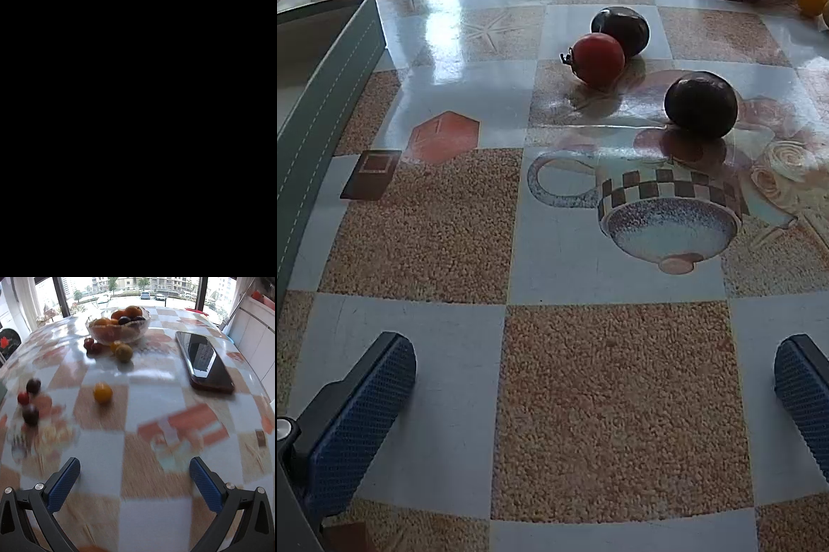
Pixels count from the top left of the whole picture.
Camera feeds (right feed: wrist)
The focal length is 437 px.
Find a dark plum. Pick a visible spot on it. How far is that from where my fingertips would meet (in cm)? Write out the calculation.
Where the fingertips would meet: at (592, 326), depth ~ 13.1 cm
Dark plum: at (702, 102), depth ~ 15.5 cm
Forward = object depth - fingertip depth = 15.5 - 13.1 = 2.4 cm
Right of the fingertips ~ 4.1 cm
Down from the fingertips ~ -7.6 cm
Distance = sqrt(forward**2 + right**2 + down**2) = sqrt(2.4**2 + 4.1**2 + (-7.6)**2) = 9.0 cm
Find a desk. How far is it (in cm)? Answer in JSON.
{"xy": [617, 387], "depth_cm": 10.9}
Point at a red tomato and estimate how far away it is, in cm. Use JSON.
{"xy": [600, 58], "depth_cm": 17.4}
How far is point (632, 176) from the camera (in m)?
0.154
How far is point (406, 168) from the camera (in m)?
0.156
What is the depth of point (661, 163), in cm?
15.7
